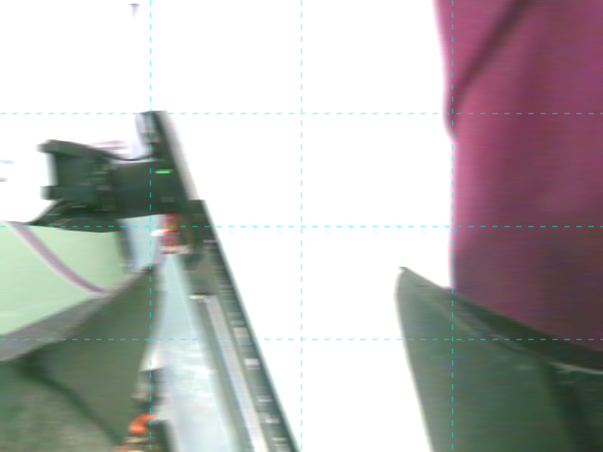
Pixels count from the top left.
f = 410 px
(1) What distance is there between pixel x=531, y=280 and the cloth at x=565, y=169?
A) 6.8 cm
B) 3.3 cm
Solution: B
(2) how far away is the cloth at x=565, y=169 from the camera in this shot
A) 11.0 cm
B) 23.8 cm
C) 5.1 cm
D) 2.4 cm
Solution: A
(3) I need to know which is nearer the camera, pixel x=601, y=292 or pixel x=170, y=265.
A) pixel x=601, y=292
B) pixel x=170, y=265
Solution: A
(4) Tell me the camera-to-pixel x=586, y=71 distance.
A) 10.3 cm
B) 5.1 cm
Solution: A
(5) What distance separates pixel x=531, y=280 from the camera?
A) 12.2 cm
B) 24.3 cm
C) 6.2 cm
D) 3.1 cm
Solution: A
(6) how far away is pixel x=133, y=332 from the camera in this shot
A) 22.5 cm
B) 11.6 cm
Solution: B
